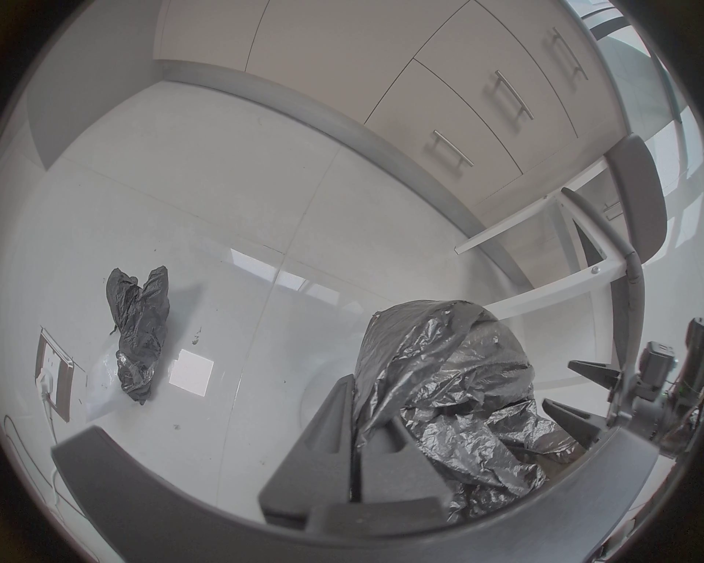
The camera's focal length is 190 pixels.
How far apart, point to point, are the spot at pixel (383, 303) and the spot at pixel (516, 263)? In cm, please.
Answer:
85.2 cm
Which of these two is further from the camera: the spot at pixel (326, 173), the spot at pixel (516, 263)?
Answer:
The spot at pixel (516, 263)
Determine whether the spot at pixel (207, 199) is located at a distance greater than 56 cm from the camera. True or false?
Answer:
False
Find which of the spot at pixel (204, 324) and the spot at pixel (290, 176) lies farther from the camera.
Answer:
The spot at pixel (290, 176)
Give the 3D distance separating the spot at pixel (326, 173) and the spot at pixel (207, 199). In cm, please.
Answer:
29.5 cm
